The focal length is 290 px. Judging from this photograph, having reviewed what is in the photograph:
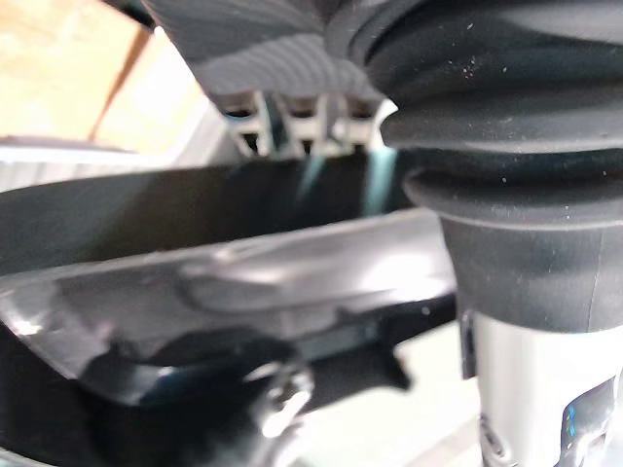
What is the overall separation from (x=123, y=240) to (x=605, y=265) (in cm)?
10.9

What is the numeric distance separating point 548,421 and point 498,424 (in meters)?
0.014

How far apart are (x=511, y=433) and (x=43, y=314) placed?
0.182 meters

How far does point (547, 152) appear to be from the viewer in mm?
54

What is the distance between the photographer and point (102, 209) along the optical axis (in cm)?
8.2

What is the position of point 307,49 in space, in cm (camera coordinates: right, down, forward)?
(-0.4, -5.3, 8.2)

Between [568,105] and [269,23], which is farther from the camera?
[269,23]

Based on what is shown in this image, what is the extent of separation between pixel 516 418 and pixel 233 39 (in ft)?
0.448

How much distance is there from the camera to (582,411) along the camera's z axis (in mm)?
77

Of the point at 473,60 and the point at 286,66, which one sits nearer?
the point at 473,60

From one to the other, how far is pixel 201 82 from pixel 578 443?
0.538 ft

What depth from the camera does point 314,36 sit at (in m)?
0.076

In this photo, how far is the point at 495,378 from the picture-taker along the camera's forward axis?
9.1 centimetres

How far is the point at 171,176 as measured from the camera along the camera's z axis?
0.087 meters

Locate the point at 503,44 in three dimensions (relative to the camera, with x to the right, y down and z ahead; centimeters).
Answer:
(3.1, -3.4, 5.1)

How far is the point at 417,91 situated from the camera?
6.3 cm

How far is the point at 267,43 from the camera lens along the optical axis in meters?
0.082

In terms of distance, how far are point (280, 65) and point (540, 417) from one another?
129 millimetres

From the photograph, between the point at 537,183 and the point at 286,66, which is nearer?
the point at 537,183

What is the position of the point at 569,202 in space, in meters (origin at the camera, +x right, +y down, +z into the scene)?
(0.043, -0.007, 0.052)

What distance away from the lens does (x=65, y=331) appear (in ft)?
0.444
